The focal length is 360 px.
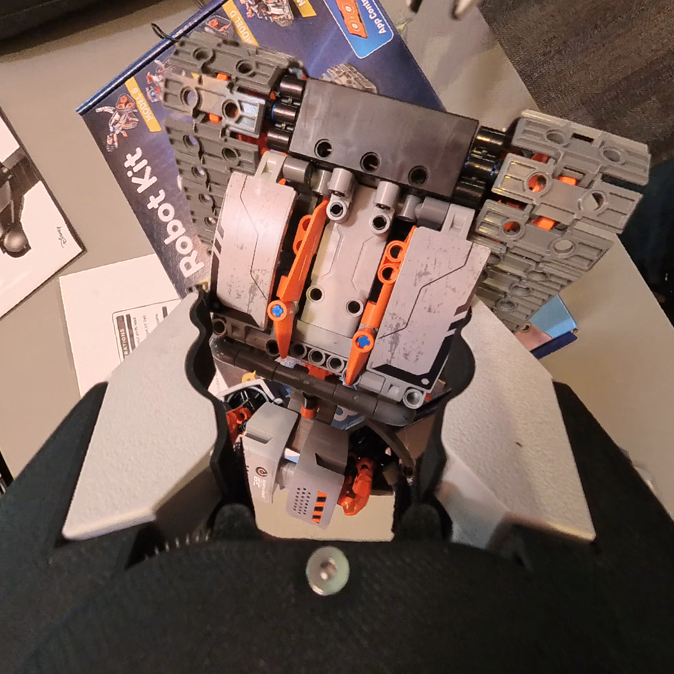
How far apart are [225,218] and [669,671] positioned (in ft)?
0.443

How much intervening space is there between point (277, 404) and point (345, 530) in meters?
0.195

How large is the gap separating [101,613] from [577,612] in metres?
0.062

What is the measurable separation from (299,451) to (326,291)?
0.075m

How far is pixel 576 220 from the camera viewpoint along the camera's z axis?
10.5 cm

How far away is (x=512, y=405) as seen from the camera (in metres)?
0.081

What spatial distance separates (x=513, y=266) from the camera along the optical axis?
12.1 cm

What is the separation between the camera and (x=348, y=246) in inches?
4.75

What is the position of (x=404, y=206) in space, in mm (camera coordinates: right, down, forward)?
(22, -44, 116)

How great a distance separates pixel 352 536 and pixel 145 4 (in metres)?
0.503

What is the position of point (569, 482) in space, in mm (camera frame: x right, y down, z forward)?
(42, 26, 66)

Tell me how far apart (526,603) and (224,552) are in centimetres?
4.1

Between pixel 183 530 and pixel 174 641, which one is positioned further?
pixel 183 530

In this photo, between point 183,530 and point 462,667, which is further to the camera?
point 183,530

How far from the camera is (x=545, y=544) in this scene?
58 millimetres

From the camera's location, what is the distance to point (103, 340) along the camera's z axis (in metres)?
0.332

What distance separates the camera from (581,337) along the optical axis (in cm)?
27.3

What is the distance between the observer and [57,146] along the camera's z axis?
1.070ft

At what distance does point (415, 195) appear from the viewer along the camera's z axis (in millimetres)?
116

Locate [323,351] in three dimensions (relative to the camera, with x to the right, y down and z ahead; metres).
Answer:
(-0.005, 0.005, 0.129)
